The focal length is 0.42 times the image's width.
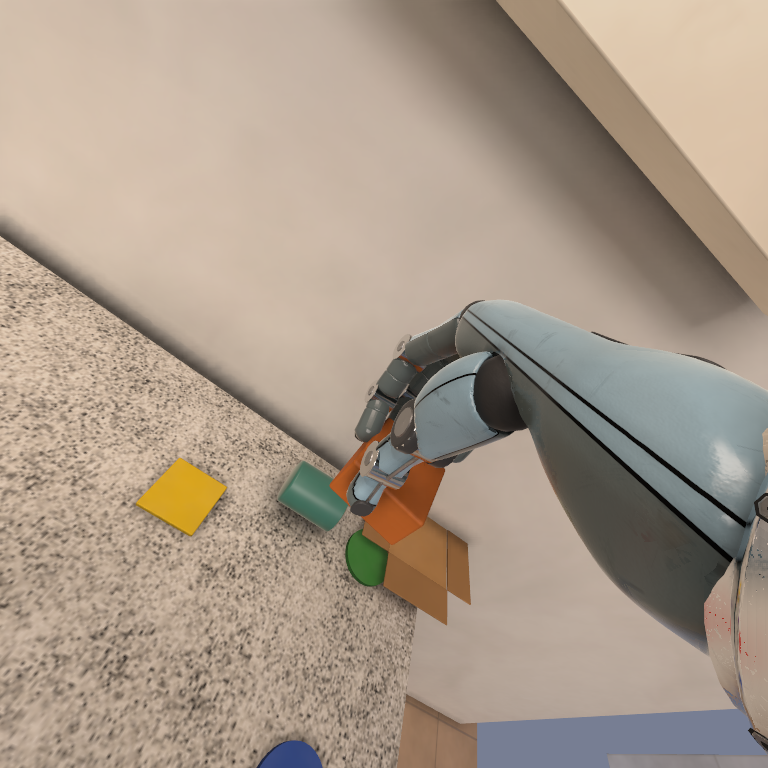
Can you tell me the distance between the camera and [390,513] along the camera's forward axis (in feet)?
0.608

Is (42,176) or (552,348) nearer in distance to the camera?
(552,348)

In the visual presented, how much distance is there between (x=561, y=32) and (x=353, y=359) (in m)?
0.415

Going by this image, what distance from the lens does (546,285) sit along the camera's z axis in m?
0.433

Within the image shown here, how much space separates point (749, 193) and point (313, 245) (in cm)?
42.1

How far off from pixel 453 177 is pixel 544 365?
1.261ft

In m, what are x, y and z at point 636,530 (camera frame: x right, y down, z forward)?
(0.039, 0.023, 0.054)

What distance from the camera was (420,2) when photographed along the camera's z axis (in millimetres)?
322

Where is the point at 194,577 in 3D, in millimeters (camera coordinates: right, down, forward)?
(-235, 240, 430)

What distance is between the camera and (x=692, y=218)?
319mm

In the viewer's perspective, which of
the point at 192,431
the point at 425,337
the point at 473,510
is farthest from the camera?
the point at 473,510

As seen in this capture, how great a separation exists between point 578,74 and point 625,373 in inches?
13.18

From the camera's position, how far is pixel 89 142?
0.458m

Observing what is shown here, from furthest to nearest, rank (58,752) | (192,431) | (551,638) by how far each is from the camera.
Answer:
(551,638)
(192,431)
(58,752)

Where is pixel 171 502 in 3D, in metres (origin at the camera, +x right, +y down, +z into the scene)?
(-0.280, 0.156, 0.456)

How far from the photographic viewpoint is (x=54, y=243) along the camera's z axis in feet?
1.833

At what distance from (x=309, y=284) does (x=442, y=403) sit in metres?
0.434

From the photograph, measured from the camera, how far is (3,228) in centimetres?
56.4

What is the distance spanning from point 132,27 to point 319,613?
0.750 meters

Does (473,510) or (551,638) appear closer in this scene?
(473,510)

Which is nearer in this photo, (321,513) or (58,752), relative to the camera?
(58,752)

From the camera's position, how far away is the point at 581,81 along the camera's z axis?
27.8 centimetres

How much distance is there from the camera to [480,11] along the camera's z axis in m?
0.317
